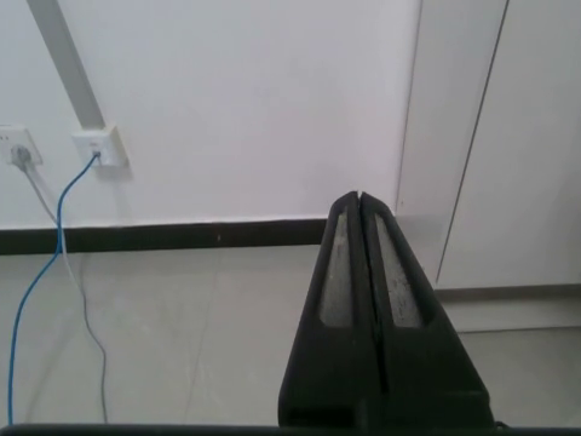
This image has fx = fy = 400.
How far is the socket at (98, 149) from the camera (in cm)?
60.0
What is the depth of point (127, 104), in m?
0.57
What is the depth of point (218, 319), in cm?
63.3
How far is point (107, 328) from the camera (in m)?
0.62
